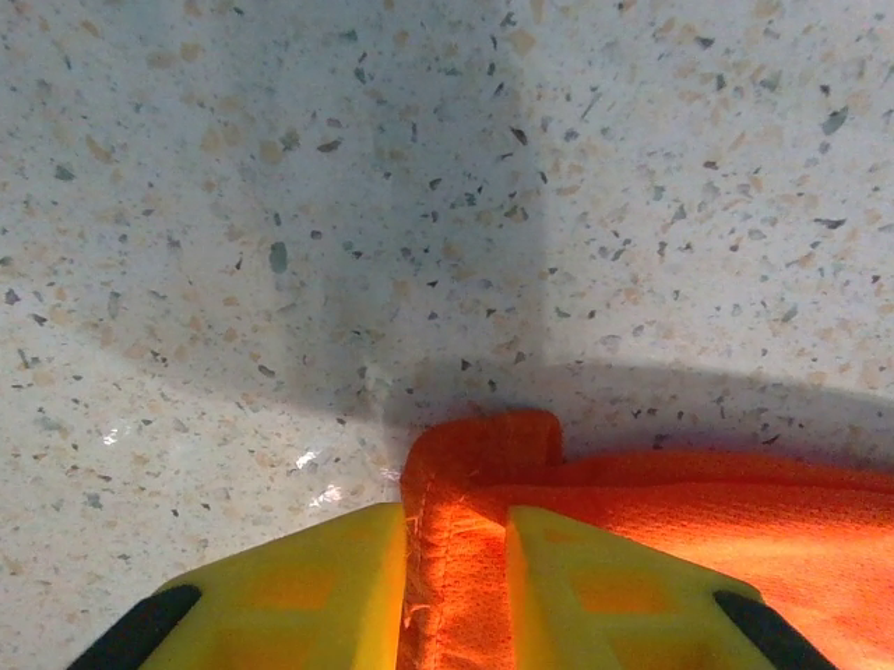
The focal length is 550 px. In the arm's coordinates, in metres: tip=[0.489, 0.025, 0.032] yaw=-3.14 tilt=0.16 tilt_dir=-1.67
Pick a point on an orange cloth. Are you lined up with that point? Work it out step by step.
Orange cloth: pixel (802, 531)
Going straight down, the gripper lands at: (453, 508)
Offset right in the picture ≈ 0.063 m
Offset up in the picture ≈ -0.003 m
Picture right, in the arm's axes = (cos(yaw), sin(yaw)) = (cos(-3.14), sin(-3.14)) = (-1.000, -0.002)
Picture up, in the arm's axes = (-sin(yaw), cos(yaw)) = (0.002, -1.000)
Move = offset right * picture right + offset up * picture up = 0.063 * (-1.000, -0.002) + (-0.003) * (0.002, -1.000) = (-0.063, 0.003) m
New position = tip + move = (0.489, 0.025) + (-0.063, 0.003) = (0.426, 0.028) m
Length of the move = sqrt((-0.063)^2 + 0.003^2) = 0.063 m
Lined up (within 0.02 m)? 0.063 >= 0.02, so no
